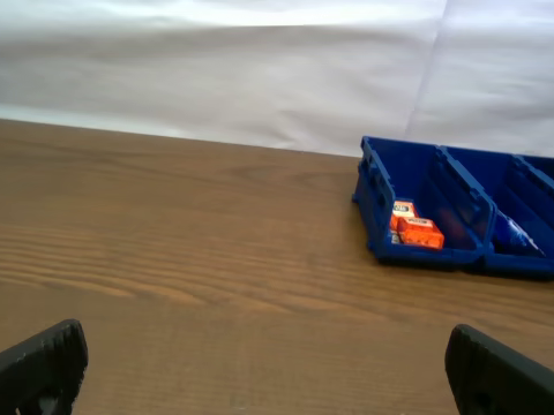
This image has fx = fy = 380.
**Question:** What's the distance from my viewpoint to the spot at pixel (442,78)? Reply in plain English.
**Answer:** Measured from the camera, the spot at pixel (442,78) is 56.0 cm away.

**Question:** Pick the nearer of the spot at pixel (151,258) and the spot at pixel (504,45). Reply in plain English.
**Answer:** Of the spot at pixel (504,45) and the spot at pixel (151,258), the one nearer the lens is the spot at pixel (151,258).

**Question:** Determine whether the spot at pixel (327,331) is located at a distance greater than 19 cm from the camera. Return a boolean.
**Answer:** True

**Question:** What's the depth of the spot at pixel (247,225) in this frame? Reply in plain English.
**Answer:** The picture puts the spot at pixel (247,225) at a depth of 42.3 cm.

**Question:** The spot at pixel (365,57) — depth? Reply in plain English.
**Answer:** Measured from the camera, the spot at pixel (365,57) is 54.3 cm away.

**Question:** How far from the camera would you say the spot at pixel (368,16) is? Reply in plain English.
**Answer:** From the viewpoint of this photo, the spot at pixel (368,16) is 51.6 cm away.

